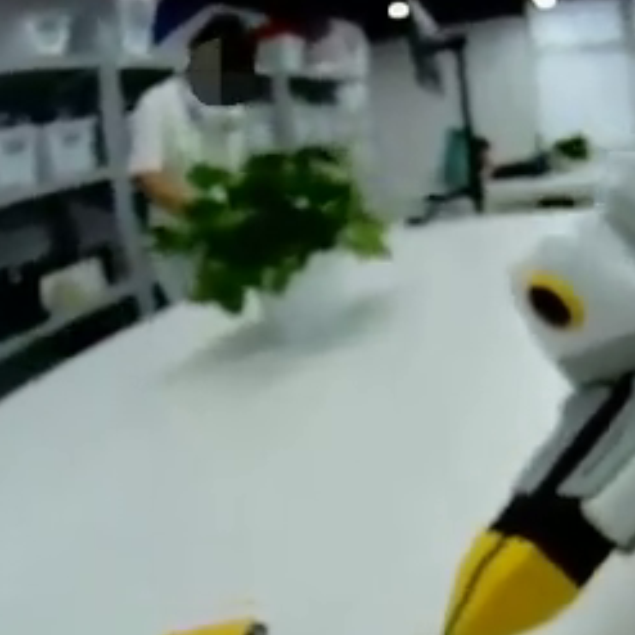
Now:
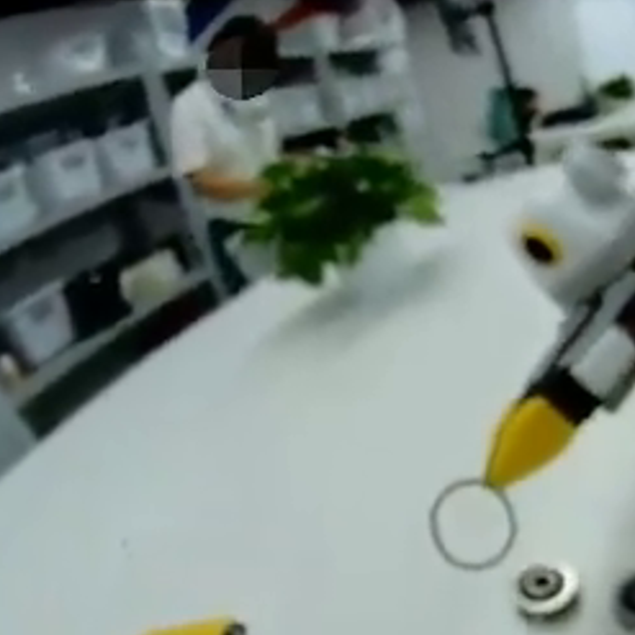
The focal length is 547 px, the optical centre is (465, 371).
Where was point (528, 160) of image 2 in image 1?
[477, 207]
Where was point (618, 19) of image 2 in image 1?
[581, 79]
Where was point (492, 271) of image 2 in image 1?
[439, 318]
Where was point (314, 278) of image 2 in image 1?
[235, 305]
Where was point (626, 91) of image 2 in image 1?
[580, 151]
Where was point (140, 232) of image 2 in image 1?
[69, 235]
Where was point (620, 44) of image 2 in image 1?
[580, 105]
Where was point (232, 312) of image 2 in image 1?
[149, 331]
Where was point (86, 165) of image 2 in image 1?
[25, 153]
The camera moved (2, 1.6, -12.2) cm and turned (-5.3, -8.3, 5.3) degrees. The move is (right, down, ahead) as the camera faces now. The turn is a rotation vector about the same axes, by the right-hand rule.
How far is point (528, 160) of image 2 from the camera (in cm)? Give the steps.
Same point in image 1: (477, 207)
Lens distortion: too large to triangulate
Estimated depth ≈ 211.2 cm
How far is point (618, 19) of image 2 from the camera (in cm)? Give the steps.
Same point in image 1: (581, 79)
Lens distortion: too large to triangulate
Estimated depth ≈ 421.4 cm
